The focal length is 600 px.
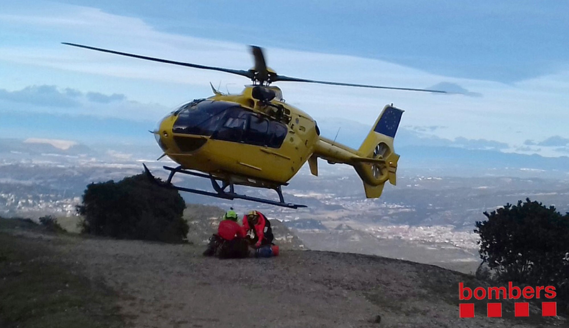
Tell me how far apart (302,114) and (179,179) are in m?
4.14

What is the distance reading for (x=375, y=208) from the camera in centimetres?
7388

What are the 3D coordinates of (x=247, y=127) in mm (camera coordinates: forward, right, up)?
(14328, -890, 880)

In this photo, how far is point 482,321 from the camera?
12.3 meters

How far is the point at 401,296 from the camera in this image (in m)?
13.4

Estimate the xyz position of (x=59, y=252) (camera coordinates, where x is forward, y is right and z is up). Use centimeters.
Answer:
(1602, -604, -236)

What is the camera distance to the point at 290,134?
15688mm

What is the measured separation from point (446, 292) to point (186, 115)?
7.39 metres

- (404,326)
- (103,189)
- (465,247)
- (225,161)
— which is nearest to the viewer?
(404,326)

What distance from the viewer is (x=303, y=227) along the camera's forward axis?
54.8 meters

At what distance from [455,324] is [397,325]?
138 cm

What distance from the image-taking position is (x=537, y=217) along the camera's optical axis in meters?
17.3

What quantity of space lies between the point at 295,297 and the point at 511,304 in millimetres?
5476

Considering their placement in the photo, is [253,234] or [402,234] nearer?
[253,234]

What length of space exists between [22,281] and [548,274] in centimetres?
1355

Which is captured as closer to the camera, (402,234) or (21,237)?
(21,237)

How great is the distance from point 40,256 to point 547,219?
13.9 metres

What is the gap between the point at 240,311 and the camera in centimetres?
1117

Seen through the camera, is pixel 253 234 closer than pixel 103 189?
Yes

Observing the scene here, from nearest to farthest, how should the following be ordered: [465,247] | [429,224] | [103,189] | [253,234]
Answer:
1. [253,234]
2. [103,189]
3. [465,247]
4. [429,224]

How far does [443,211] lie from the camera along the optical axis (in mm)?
70188

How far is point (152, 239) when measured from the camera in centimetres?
2275

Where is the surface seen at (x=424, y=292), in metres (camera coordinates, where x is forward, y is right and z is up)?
(13.93, 3.25, -2.99)
